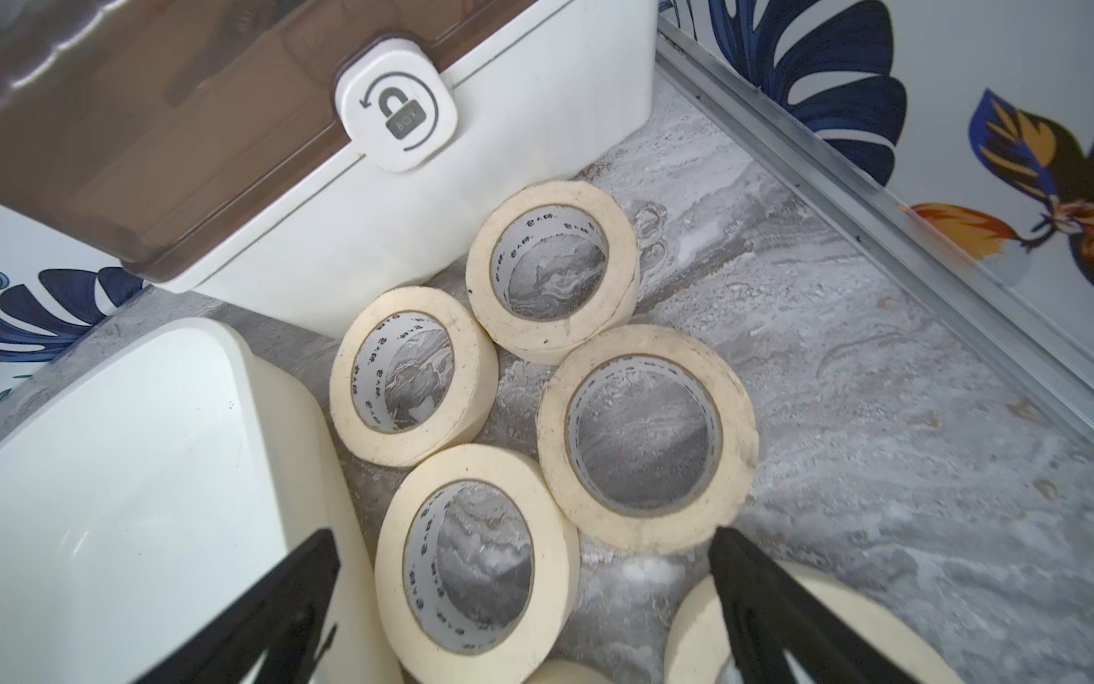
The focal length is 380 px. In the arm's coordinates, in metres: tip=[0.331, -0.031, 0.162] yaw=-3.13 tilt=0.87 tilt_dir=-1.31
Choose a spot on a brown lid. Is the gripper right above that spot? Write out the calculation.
Brown lid: at (257, 143)
Going straight down, the gripper lands at: (593, 523)
Offset right in the image ≈ -0.131 m
Offset up in the image ≈ 0.154 m
Image right, in the arm's axes = (cos(yaw), sin(yaw)) = (cos(-3.13), sin(-3.13)) = (-1.000, -0.012)
Image up, in the arm's axes = (-sin(yaw), cos(yaw)) = (0.012, -1.000)
Move = offset right · image right + offset up · image up = -0.131 · (-1.000, -0.012) + 0.154 · (0.012, -1.000) = (0.133, -0.152) m
Goal = tip + move = (0.331, -0.031) + (0.133, -0.152) = (0.464, -0.183) m
Distance to move = √(0.133² + (-0.152)²) = 0.202 m
Lined up (within 0.02 m)? 0.202 ≥ 0.02, so no
